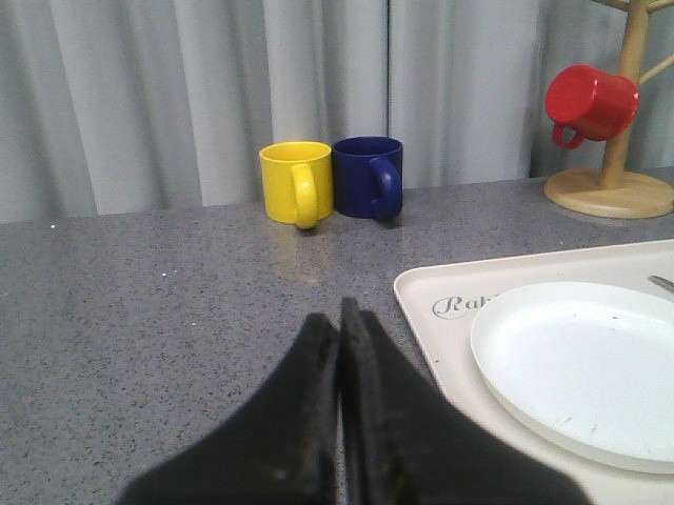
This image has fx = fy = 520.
<question>what's the real distance pixel x=10, y=413 to pixel x=590, y=210
a) 107.0 cm b) 60.0 cm</question>
<answer>b</answer>
<question>Is pixel x=10, y=413 more in the foreground than pixel x=424, y=44?
a) Yes b) No</question>
<answer>a</answer>
<question>What distance is pixel x=456, y=35 from the camera at?
a) 38.8 cm b) 65.7 cm c) 111.2 cm</question>
<answer>b</answer>
<question>Which of pixel x=444, y=432 and pixel x=590, y=210 is the camera farther from?
a) pixel x=590, y=210 b) pixel x=444, y=432</question>
<answer>a</answer>
<question>Depth of pixel x=263, y=437 from the viewer?
a) 3.3 cm b) 6.9 cm</question>
<answer>b</answer>
